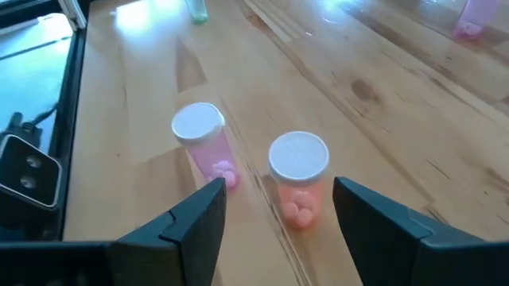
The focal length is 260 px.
If someone pokes the left side of the white cap at 297,151 from the camera's perspective, does it slide farther or closer with respect to the light pink bottle at 199,119?
Options: farther | closer
farther
Is it accurate to tell a viewer of this photo that the light pink bottle at 199,119 sits on the left side of the white cap at 297,151?
Options: yes | no
yes
